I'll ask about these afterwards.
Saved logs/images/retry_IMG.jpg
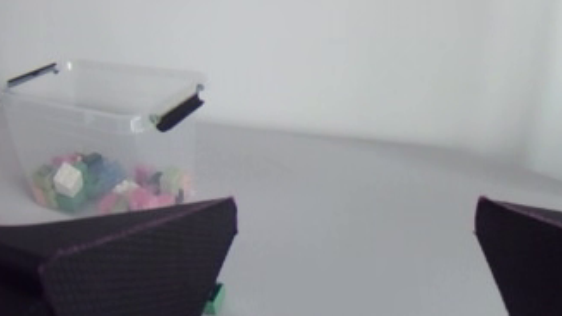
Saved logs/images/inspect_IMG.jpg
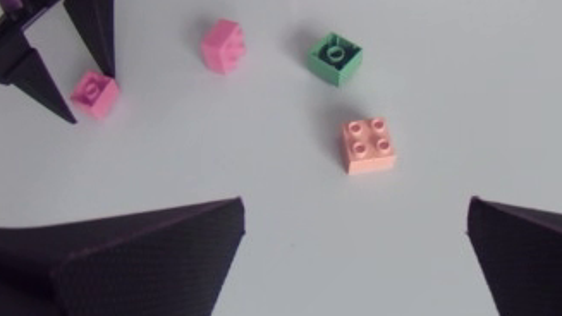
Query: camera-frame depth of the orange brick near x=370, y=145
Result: around 10.0 in
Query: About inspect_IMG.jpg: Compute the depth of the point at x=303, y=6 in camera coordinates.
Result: around 13.7 in
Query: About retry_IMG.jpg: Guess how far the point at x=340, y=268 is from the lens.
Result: around 17.6 in
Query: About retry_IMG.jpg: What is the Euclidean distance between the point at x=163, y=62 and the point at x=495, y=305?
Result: around 29.9 in
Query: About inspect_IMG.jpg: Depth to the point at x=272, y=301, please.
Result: around 9.1 in
